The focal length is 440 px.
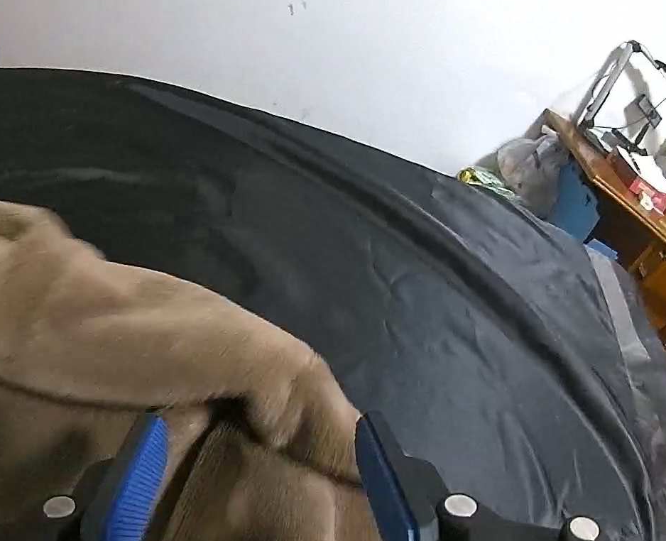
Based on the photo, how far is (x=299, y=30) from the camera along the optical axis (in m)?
1.402

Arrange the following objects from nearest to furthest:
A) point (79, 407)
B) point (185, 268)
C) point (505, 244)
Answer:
point (79, 407)
point (185, 268)
point (505, 244)

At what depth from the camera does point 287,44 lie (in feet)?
4.709

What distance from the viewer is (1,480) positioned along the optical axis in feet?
0.300

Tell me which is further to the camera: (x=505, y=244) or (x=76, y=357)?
(x=505, y=244)

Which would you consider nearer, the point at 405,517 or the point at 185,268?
the point at 405,517

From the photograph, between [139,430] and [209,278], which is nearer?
[139,430]

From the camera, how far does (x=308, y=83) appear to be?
5.078 feet

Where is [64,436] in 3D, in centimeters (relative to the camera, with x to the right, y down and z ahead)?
(-8.1, 5.1, 10.9)

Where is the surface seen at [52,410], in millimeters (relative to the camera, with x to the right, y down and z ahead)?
(-88, 44, 113)

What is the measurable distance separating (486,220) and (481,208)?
0.018m

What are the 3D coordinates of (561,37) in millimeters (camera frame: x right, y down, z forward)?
(943, -925, 1387)

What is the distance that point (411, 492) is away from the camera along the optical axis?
7.9 centimetres

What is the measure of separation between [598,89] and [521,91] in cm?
37.5

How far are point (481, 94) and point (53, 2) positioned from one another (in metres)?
1.704

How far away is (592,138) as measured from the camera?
1450 mm

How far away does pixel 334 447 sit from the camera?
0.446ft

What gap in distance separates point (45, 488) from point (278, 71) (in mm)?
1625

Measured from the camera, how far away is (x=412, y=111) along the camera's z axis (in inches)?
64.82

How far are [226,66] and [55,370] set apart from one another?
1591 mm

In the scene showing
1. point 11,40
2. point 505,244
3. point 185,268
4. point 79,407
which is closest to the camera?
point 79,407

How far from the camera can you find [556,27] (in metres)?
1.362

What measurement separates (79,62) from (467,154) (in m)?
1.632
